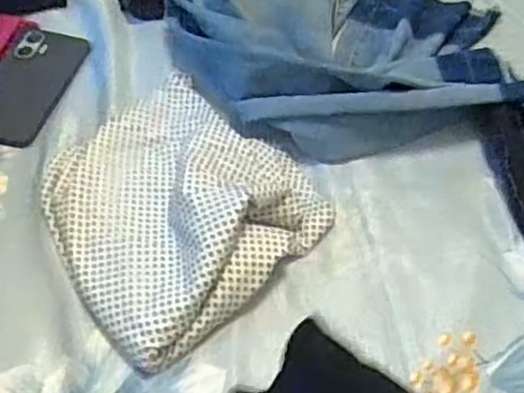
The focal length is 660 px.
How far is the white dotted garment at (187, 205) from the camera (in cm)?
60.7
